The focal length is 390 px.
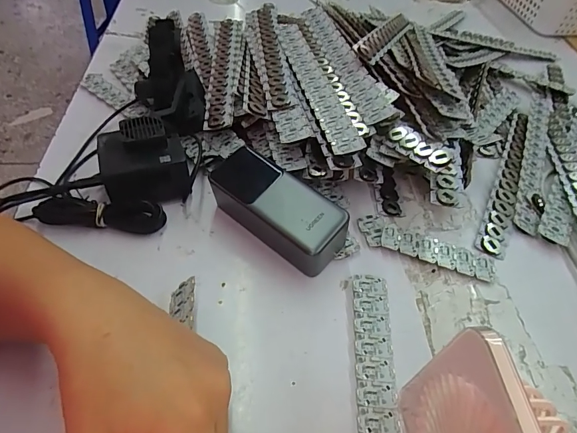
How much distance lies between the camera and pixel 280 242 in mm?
361

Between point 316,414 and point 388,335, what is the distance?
0.084 meters

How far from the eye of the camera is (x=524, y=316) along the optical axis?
0.337 m

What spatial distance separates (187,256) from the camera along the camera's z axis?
1.163 ft

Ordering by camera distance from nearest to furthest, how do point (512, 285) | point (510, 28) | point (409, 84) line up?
point (512, 285), point (409, 84), point (510, 28)

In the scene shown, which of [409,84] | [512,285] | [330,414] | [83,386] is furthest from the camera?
[409,84]

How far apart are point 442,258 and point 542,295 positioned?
0.093 meters

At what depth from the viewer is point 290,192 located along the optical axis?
0.338 meters

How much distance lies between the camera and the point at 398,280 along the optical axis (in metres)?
0.348

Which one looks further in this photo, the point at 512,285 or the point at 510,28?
the point at 510,28

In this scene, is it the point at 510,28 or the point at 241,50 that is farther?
the point at 510,28

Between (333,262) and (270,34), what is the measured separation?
321mm

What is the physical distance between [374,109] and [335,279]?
0.166 metres

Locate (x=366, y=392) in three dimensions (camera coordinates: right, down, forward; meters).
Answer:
(0.057, 0.129, 0.284)

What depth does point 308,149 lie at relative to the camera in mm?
407

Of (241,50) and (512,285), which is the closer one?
(512,285)

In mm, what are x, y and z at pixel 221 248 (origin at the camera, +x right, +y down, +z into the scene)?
(-64, 30, 364)

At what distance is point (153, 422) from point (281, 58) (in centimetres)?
39.2

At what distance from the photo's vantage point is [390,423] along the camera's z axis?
0.272m

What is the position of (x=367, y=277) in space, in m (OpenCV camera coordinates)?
(0.070, 0.055, 0.343)

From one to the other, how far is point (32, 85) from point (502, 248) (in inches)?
81.62

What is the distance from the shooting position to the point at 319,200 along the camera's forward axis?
331 mm

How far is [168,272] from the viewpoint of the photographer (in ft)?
1.134
